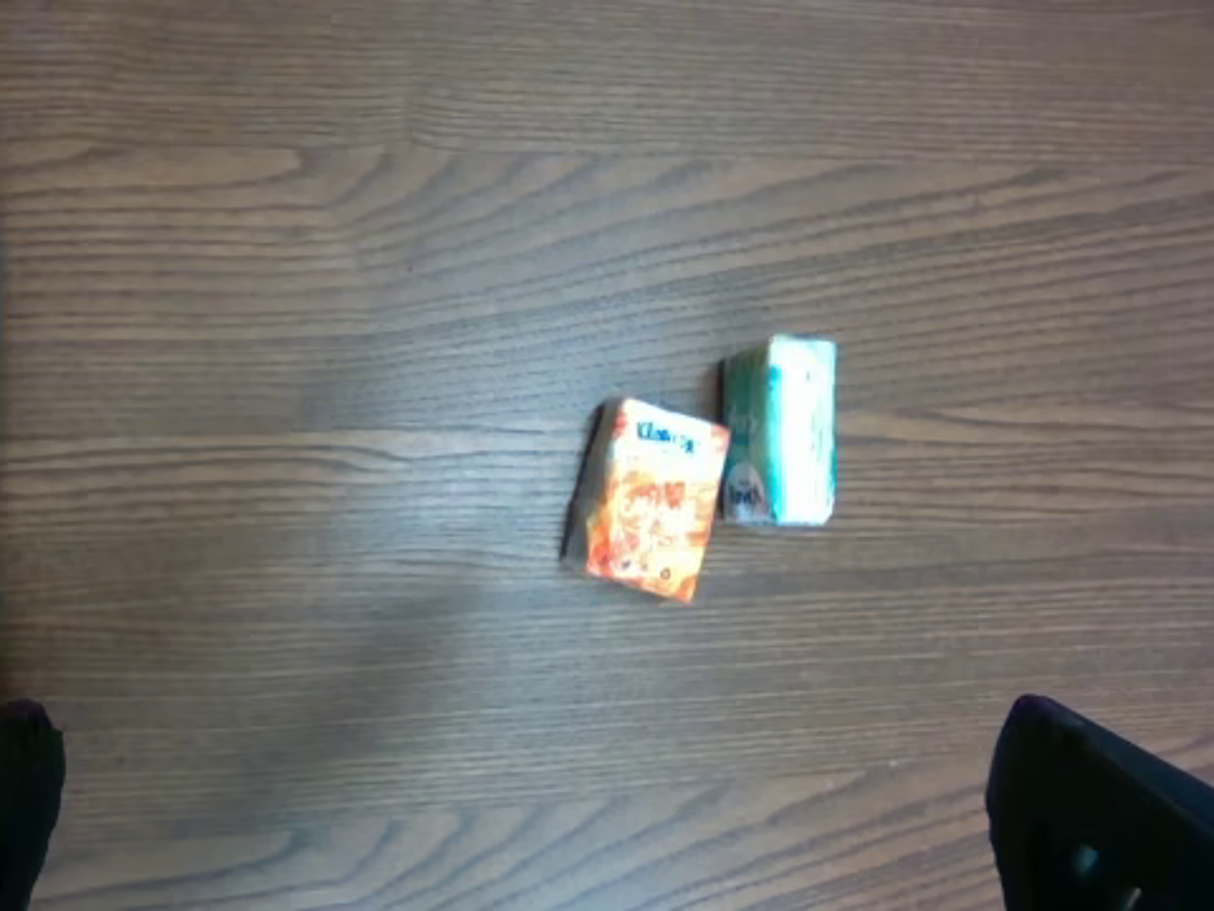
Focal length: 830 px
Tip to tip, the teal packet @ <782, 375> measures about 7.4 cm.
